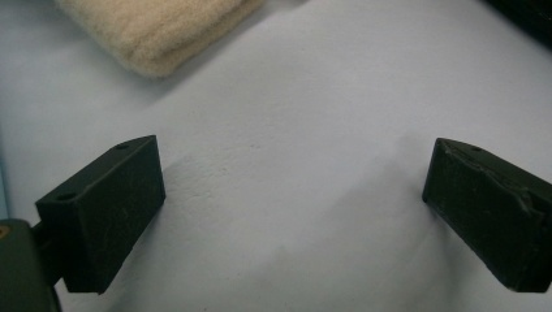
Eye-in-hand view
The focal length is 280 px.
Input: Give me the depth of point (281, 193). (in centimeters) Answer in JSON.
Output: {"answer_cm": 10.0}
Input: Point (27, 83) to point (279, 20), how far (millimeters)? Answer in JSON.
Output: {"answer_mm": 111}
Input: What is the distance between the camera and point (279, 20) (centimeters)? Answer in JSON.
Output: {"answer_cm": 13.4}
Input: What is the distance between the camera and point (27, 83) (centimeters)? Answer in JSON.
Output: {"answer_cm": 11.6}
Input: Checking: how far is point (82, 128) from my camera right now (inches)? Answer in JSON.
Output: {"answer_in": 4.3}
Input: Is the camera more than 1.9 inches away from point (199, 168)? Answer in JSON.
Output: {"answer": true}
